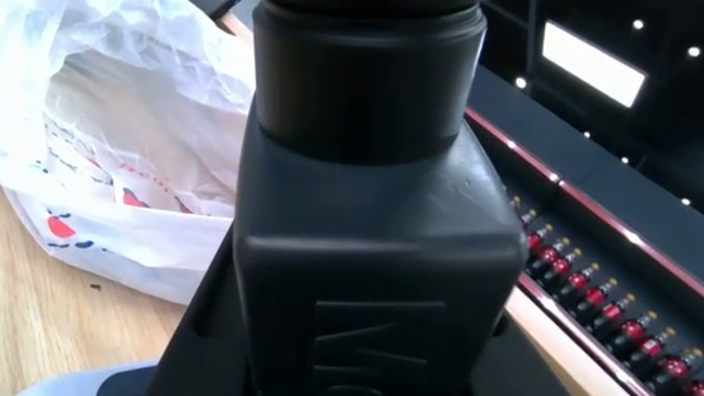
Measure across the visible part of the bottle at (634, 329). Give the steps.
Real span ≈ 19.9 cm
Edges: (613, 354), (648, 314)
Apparent span = sqrt((648 - 613)^2 + (354 - 314)^2) = 53 px
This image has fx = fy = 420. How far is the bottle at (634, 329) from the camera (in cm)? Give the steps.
Distance from the camera = focal length * real span / apparent span = 420 * 19.9 / 53 = 157.7 cm
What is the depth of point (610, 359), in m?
1.526
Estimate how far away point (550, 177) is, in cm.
174.3
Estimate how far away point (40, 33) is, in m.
0.306
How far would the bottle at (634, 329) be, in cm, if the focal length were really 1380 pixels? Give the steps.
Distance from the camera = focal length * real span / apparent span = 1380 * 19.9 / 53 = 518.2 cm
